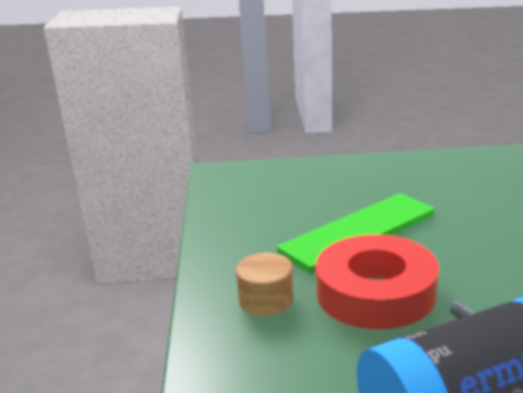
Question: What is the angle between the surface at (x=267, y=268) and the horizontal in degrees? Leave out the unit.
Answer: 0

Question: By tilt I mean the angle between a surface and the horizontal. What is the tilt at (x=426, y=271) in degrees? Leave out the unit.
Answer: 0

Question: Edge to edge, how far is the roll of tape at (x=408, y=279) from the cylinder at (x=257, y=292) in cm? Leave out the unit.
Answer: 1.3

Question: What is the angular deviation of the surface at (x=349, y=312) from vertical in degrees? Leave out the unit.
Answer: 0

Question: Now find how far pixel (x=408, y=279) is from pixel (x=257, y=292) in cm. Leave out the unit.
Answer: 7.9

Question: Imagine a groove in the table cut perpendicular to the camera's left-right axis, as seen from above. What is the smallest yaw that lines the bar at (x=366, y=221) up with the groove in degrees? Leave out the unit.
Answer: 55

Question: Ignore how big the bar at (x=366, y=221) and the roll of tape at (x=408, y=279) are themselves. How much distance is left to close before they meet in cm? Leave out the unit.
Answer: 0.6

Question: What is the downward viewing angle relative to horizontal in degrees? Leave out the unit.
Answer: 26

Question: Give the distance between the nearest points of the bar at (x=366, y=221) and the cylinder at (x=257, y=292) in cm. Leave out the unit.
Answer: 2.0

